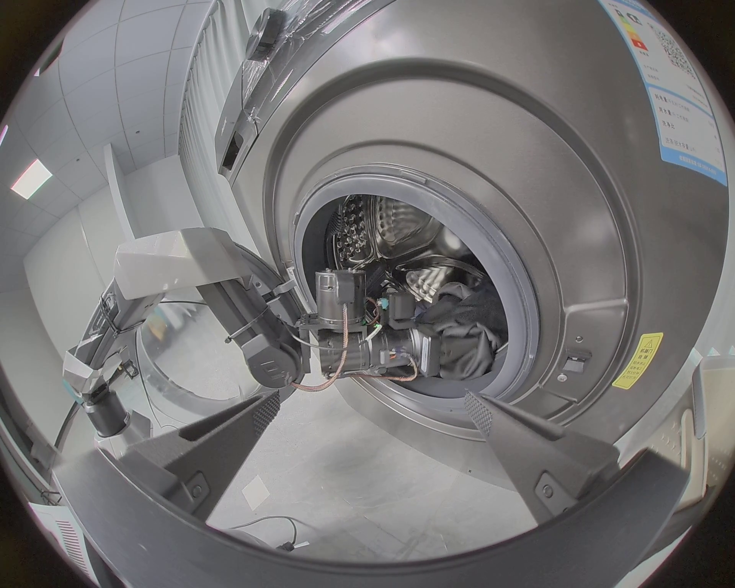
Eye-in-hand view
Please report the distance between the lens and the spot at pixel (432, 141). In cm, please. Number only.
10.0
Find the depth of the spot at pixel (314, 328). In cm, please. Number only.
21.4
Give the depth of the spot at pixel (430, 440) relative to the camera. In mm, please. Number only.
359
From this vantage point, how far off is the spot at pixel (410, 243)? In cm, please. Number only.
49.7
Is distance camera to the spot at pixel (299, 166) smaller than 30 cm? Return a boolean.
True
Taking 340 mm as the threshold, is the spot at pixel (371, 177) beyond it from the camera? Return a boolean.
False
